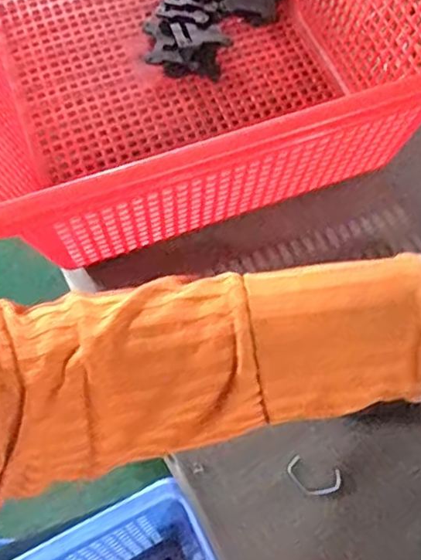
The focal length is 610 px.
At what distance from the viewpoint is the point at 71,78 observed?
0.49 m

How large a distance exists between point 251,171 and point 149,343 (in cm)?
14.3

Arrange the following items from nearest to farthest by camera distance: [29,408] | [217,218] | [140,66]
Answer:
[29,408] < [217,218] < [140,66]

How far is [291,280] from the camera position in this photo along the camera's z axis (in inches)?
10.66

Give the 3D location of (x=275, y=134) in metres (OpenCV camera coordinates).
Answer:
(0.032, -0.073, 0.303)

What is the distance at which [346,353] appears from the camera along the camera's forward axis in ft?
0.85

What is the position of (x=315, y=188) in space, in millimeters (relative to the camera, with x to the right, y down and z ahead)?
(74, -65, 426)

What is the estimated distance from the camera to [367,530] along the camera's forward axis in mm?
345

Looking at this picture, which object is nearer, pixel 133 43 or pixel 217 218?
pixel 217 218

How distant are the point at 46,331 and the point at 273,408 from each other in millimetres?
103

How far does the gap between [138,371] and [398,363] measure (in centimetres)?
11.0

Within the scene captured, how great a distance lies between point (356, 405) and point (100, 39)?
382 mm

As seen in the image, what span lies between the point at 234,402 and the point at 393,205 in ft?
0.76

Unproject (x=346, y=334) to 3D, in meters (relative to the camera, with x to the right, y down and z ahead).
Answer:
(0.057, 0.023, 0.257)

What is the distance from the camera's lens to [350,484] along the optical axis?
0.35 metres

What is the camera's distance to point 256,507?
1.161 feet

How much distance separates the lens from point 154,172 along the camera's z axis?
0.963 ft

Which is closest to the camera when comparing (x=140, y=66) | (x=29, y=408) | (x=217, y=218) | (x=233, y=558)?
(x=29, y=408)

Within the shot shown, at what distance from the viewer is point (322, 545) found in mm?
344

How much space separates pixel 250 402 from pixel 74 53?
1.179 feet

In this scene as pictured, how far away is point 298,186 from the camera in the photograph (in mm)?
412

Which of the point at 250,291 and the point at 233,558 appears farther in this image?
the point at 233,558

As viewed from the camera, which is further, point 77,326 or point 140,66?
point 140,66
